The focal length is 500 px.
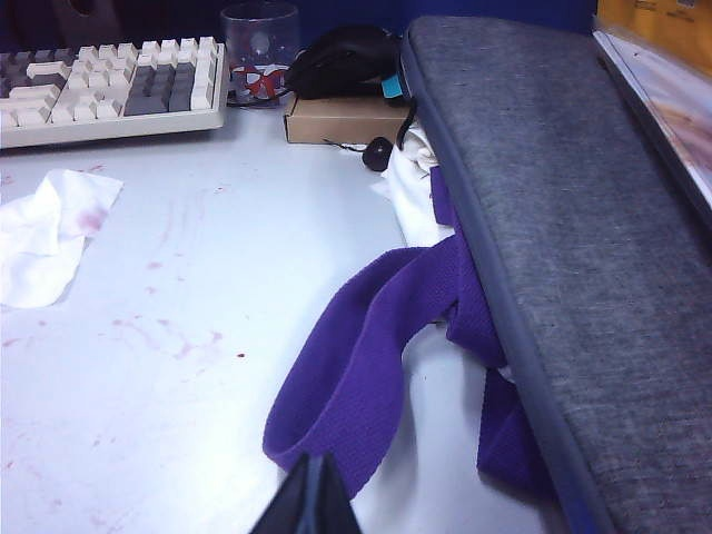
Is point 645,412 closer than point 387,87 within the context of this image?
Yes

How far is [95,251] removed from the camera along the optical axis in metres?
0.35

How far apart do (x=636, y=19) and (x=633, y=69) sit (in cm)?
23.0

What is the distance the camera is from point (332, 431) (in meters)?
0.20

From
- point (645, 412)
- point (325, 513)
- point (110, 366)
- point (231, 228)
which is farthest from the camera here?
point (231, 228)

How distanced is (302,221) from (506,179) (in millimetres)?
171

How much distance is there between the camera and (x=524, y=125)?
11.47 inches

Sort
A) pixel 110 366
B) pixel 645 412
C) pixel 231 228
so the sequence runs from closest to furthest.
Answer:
pixel 645 412, pixel 110 366, pixel 231 228

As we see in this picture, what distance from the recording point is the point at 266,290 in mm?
320

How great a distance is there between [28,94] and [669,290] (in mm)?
535

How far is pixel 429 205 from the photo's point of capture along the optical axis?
1.032 feet

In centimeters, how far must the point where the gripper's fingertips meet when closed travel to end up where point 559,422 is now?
11.0

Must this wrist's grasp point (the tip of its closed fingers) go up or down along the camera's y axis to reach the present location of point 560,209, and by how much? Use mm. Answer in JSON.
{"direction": "up", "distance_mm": 64}

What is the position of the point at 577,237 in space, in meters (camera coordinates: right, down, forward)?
(0.098, -0.013, 0.232)

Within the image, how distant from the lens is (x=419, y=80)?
1.117ft

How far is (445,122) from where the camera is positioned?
0.971 feet

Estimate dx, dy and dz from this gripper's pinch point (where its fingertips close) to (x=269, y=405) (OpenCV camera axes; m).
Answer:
(-0.037, 0.033, 0.157)

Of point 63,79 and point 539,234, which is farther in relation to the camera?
point 63,79

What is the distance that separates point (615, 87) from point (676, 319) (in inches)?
7.49

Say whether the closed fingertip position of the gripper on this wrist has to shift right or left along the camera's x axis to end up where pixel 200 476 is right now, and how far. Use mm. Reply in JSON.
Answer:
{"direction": "left", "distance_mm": 62}

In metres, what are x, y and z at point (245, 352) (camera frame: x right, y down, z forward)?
(-0.065, 0.048, 0.280)

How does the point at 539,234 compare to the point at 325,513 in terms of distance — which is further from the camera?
the point at 539,234

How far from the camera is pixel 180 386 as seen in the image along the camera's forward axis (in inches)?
10.31

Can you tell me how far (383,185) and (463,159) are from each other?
158 mm

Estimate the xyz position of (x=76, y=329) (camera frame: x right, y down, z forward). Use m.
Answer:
(-0.165, 0.037, 0.293)

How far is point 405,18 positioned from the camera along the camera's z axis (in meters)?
0.57

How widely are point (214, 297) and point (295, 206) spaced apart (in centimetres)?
11.3
